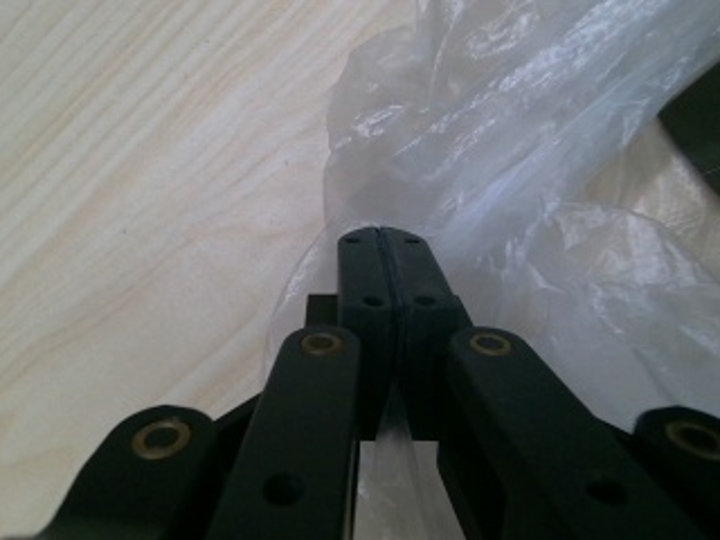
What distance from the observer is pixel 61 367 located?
0.461 feet

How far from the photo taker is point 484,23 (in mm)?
104

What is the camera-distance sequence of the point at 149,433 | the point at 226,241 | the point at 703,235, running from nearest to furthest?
1. the point at 149,433
2. the point at 703,235
3. the point at 226,241

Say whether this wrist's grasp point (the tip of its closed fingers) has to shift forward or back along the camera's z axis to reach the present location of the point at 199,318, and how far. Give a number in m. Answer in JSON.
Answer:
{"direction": "forward", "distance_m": 0.020}

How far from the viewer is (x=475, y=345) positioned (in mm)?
76

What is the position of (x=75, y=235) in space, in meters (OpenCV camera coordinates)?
(-0.084, -0.010, 0.141)

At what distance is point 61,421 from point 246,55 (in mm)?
118

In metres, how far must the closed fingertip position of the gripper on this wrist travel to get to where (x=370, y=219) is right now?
0.015

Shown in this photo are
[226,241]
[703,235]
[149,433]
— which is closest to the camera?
[149,433]

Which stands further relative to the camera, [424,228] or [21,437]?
[21,437]

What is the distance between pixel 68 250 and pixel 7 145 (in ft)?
0.133

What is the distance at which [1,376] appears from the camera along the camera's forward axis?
0.145 m

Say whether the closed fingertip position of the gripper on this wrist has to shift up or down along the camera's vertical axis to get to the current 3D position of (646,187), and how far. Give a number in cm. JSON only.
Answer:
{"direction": "up", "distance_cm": 1.8}

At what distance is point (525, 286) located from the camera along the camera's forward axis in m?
0.103

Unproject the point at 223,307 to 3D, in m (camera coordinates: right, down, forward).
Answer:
(-0.037, 0.010, 0.131)

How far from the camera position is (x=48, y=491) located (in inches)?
5.51

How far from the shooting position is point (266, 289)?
12.9cm

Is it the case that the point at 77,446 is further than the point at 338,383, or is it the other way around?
the point at 77,446

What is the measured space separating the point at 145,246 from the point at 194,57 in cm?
5.5

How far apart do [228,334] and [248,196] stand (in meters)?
0.037

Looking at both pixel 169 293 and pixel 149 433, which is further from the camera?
pixel 169 293

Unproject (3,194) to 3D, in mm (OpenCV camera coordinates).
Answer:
(-110, -23, 147)

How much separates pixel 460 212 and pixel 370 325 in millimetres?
41

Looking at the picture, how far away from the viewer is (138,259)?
13.6 centimetres

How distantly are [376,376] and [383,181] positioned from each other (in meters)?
0.048

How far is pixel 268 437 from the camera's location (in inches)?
2.23

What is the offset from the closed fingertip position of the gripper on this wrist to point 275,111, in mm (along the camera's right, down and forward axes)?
(-29, -45, 18)
